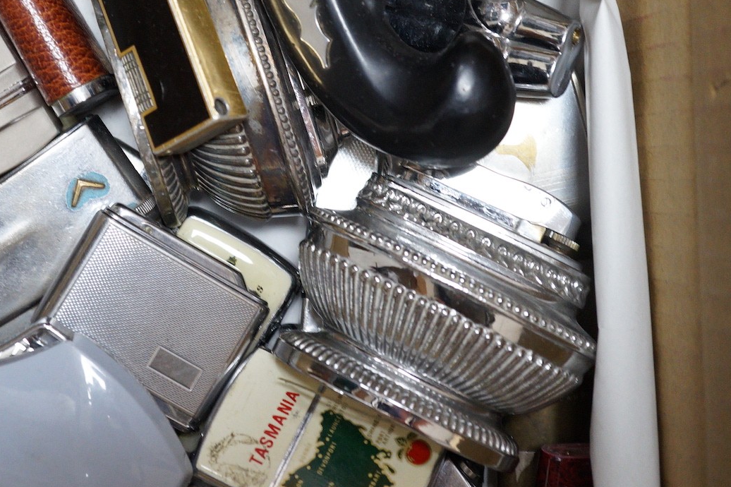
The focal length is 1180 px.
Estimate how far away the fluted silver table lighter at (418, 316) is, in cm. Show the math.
Opposite edges: (301, 244), (556, 398)
True size ≈ 7.2 cm
Size in pixels = √((556 - 301)² + (398 - 244)²) = 298 px
Distance from the camera = focal length · true size / size in pixels = 1180 · 7.2 / 298 = 28.5 cm
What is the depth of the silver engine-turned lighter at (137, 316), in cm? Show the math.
Opposite edges: (72, 255), (236, 365)
True size ≈ 5.3 cm
Size in pixels = √((236 - 72)² + (365 - 255)²) = 197 px
Distance from the camera = focal length · true size / size in pixels = 1180 · 5.3 / 197 = 31.7 cm
